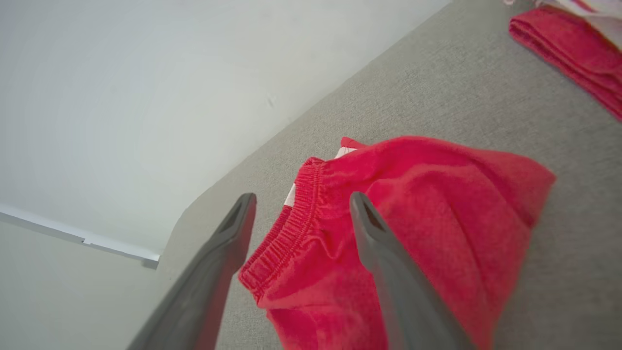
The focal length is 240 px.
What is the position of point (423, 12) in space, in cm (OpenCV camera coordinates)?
(17.1, -27.9, 35.7)

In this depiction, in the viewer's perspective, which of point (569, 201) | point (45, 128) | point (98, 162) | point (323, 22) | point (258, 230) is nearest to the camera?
point (569, 201)

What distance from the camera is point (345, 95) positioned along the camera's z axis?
1.068 feet

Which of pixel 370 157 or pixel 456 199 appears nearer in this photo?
pixel 456 199

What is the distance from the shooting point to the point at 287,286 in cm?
16.4

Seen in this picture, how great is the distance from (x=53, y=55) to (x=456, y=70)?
67.4cm

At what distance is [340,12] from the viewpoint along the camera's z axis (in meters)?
0.368

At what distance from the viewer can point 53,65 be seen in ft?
1.440

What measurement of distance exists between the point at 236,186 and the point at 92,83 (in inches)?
14.47

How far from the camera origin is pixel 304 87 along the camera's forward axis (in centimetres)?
46.8

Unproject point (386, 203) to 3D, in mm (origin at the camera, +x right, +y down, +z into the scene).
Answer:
(39, 5, 125)

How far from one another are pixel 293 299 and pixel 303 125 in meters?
0.285

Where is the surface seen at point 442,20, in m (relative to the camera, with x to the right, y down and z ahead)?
(0.139, -0.184, 0.246)

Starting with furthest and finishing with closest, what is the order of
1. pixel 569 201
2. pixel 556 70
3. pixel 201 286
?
pixel 556 70 > pixel 569 201 > pixel 201 286

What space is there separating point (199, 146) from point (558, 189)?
2.117 ft

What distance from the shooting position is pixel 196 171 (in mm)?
678

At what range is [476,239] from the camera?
0.362 ft

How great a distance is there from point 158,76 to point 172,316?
551mm

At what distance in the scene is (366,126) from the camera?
0.830 feet

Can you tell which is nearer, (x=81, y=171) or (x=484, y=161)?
(x=484, y=161)

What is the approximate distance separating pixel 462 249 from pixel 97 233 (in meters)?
1.317

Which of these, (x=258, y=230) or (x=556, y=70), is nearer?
(x=556, y=70)

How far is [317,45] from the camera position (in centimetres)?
40.8
